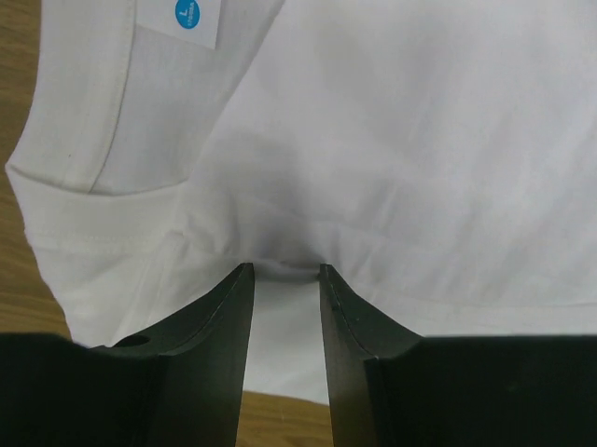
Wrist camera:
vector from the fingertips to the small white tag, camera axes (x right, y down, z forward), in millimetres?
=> [-29, -84, -35]
